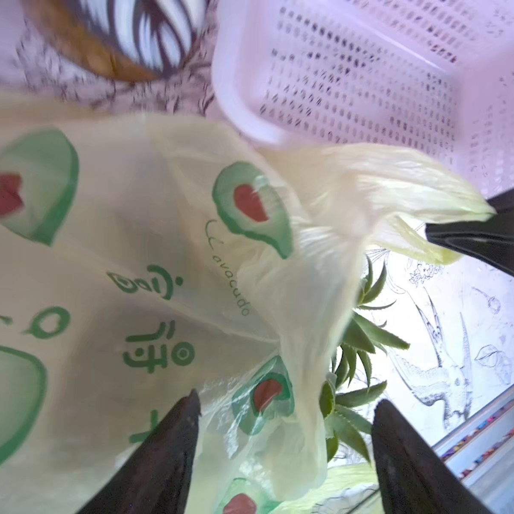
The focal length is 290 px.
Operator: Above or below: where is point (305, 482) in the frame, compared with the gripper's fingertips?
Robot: below
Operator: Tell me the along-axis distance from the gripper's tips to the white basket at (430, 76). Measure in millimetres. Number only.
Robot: 368
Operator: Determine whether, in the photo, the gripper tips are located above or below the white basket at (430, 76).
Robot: below
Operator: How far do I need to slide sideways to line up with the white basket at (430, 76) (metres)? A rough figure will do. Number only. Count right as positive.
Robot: 0.19
